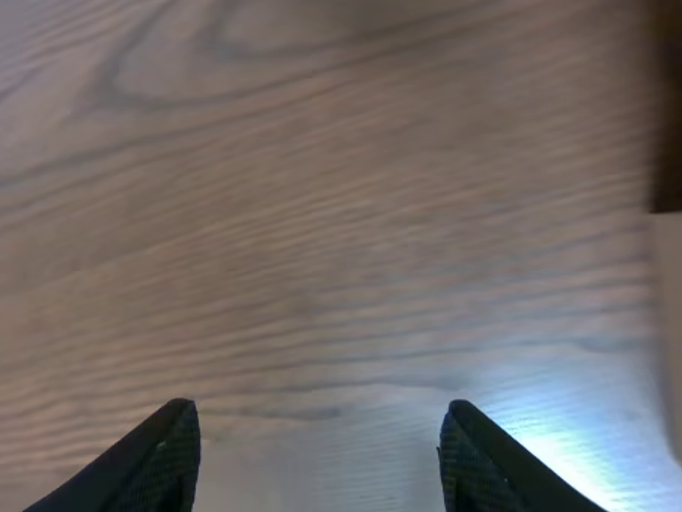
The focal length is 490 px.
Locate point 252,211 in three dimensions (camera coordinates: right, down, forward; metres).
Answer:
(-0.057, -0.028, 0.309)

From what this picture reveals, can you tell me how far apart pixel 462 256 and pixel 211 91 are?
18.7 centimetres

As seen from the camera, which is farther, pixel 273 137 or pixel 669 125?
pixel 273 137

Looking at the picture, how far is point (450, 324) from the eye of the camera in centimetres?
28.9

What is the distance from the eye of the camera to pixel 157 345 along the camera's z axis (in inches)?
13.14

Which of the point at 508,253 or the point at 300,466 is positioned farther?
the point at 300,466

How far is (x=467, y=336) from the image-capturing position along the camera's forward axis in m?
0.288

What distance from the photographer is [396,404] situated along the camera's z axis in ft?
0.986

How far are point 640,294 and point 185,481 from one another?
0.259 meters

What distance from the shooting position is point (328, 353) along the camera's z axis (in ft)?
1.006

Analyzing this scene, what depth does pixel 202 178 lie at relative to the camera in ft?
1.032

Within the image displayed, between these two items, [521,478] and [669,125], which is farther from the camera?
[669,125]

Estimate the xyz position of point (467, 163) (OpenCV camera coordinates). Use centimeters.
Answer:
(7.1, -5.2, 27.9)

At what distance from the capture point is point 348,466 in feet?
1.021

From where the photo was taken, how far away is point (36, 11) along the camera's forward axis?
1.083 feet

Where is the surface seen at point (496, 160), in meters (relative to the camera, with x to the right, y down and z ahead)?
(0.086, -0.053, 0.275)

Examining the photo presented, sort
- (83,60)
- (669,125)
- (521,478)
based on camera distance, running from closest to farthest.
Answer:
(521,478) → (669,125) → (83,60)

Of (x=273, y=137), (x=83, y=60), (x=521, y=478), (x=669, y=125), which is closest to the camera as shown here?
(x=521, y=478)

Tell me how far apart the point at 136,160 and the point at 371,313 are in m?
0.188

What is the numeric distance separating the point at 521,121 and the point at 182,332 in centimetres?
24.8

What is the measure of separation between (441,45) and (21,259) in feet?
1.079

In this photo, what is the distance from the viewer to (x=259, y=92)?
0.986ft

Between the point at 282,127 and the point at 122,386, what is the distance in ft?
0.708
